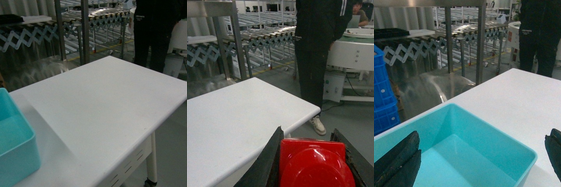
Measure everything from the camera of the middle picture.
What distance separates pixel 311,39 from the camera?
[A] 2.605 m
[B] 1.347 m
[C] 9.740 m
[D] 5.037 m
[B]
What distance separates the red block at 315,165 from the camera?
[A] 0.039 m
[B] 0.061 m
[B]
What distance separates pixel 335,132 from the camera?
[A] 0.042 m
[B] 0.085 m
[B]
